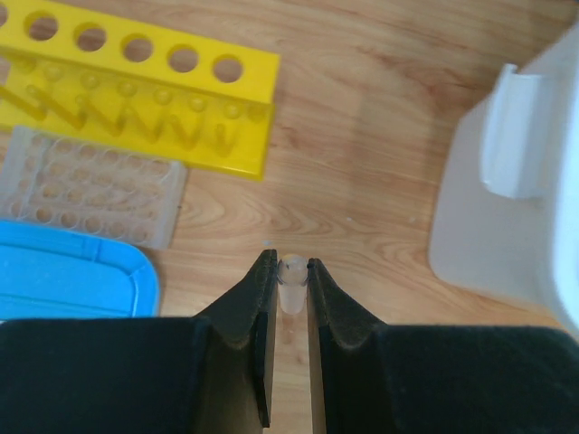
Find the depth of the white bin at pixel <507, 181>. Answer in inches. Format: JSON Answer: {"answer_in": 8.4}
Tell me: the blue lid at pixel <63, 280> or pixel <517, 61>, which is nearer the camera? Format: JSON Answer: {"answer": "blue lid at pixel <63, 280>"}
Depth of pixel <204, 157> from the viewer (inches)? Format: JSON Answer: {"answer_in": 12.6}
how much farther is pixel <314, 23> compared to pixel <464, 240>
Answer in inches. Format: JSON Answer: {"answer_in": 3.0}
how far away is pixel <365, 359> from the camera in this shot
Answer in inches. Format: JSON Answer: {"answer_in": 1.7}
